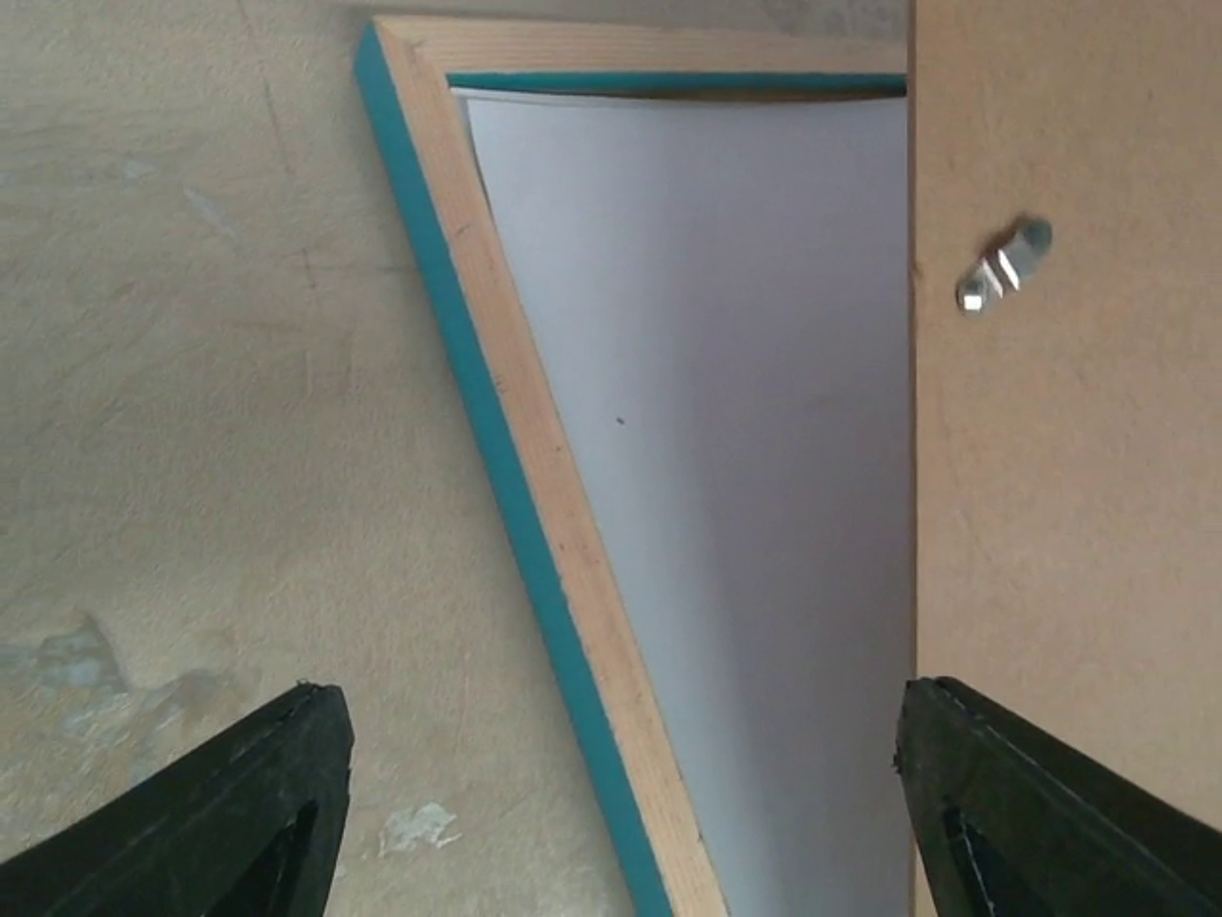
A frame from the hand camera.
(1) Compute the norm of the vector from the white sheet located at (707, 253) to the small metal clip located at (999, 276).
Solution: 10.9 cm
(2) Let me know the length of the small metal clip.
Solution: 2.4 cm
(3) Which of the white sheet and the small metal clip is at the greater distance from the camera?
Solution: the white sheet
